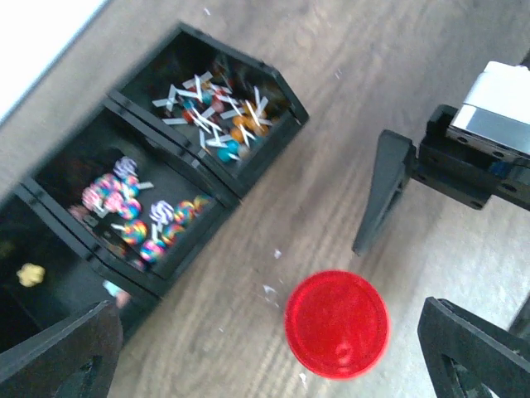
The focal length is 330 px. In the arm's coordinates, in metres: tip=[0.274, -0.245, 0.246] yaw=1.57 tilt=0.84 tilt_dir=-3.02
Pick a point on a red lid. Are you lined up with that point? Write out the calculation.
Red lid: pixel (336, 323)
Going straight down, the gripper lands at: (295, 329)
Gap right in the image ≈ 0.024 m
Gap up in the image ≈ 0.002 m
Image right, in the arm's axes = (cos(yaw), sin(yaw)) = (cos(1.57), sin(1.57)) = (0.001, 1.000)
Image up, in the arm's axes = (-sin(yaw), cos(yaw)) = (-1.000, 0.001)
Move = gap right × image right + gap up × image up = 0.024 × (0.001, 1.000) + 0.002 × (-1.000, 0.001) = (-0.002, 0.024) m
Target = tip + move = (0.274, -0.245) + (-0.002, 0.024) = (0.272, -0.221) m
Distance to move = √((-0.002)² + 0.024²) = 0.024 m
Lined up (within 0.02 m)? 0.024 ≥ 0.02, so no
